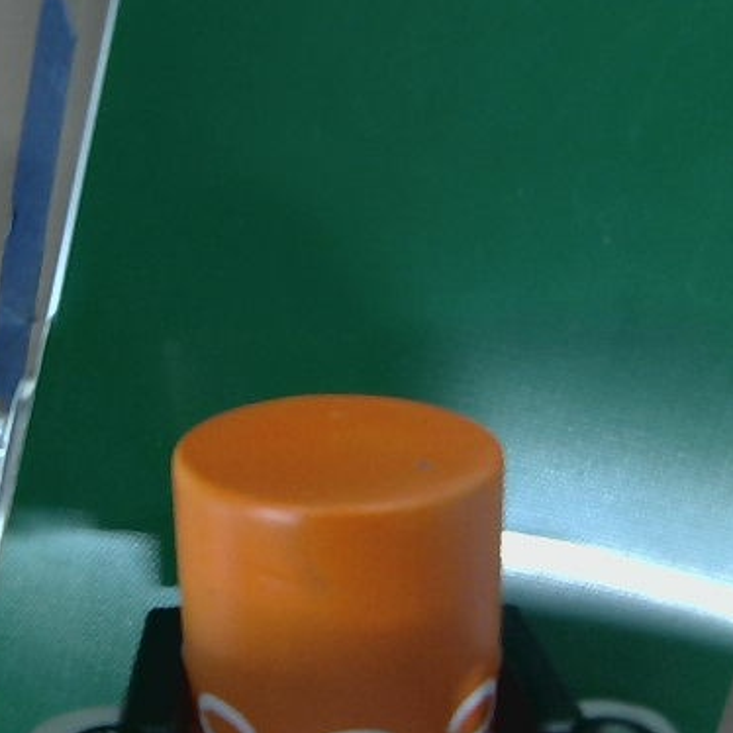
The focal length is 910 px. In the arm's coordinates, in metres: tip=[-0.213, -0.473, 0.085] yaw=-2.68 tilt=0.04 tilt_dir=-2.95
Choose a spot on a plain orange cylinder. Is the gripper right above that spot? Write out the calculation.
Plain orange cylinder: at (340, 516)
Going straight down, the gripper lands at: (330, 658)
Error right in the picture ≈ -0.003 m
Error up in the picture ≈ 0.041 m
Picture right, in the arm's axes = (cos(yaw), sin(yaw)) = (cos(-2.68), sin(-2.68)) = (-0.895, -0.445)
Picture up, in the arm's axes = (-sin(yaw), cos(yaw)) = (0.445, -0.895)
Move = error right × picture right + error up × picture up = -0.003 × (-0.895, -0.445) + 0.041 × (0.445, -0.895) = (0.021, -0.035) m
Goal = tip + move = (-0.213, -0.473) + (0.021, -0.035) = (-0.192, -0.508) m
Length of the move = √(0.021² + (-0.035)²) = 0.041 m
Lined up (within 0.02 m)? 0.041 ≥ 0.02, so no
